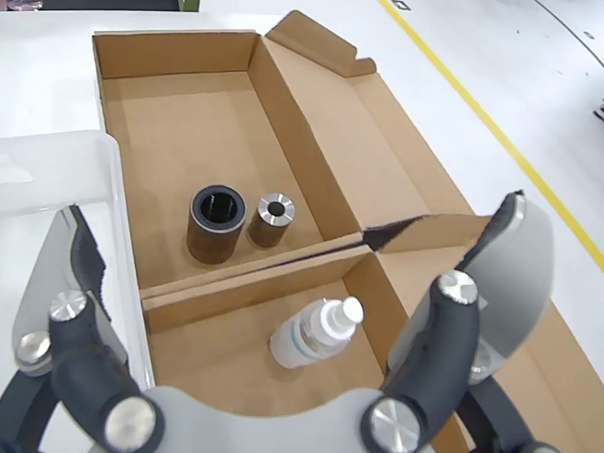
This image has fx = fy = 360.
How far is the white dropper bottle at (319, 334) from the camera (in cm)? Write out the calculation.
Real span ≈ 4.3 cm
Opposite edges: (303, 307), (333, 357)
Apparent span = sqrt((333 - 303)^2 + (357 - 307)^2) = 58 px
Distance = focal length * real span / apparent span = 360 * 4.3 / 58 = 26.7 cm
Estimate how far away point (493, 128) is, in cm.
180.3
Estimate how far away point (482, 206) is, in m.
1.421
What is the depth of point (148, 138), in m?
0.425
